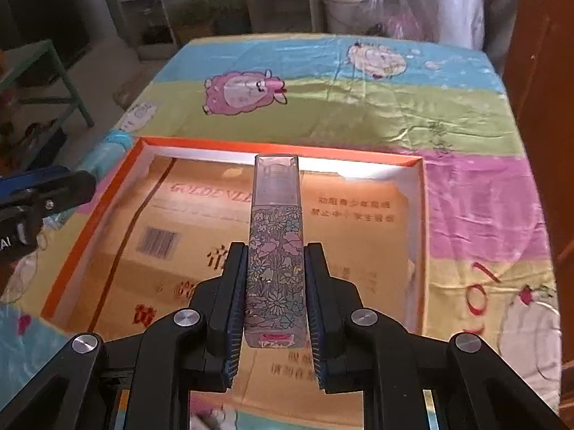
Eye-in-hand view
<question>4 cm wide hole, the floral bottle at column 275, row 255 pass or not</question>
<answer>Yes</answer>
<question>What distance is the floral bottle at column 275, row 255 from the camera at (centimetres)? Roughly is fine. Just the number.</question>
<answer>11</answer>
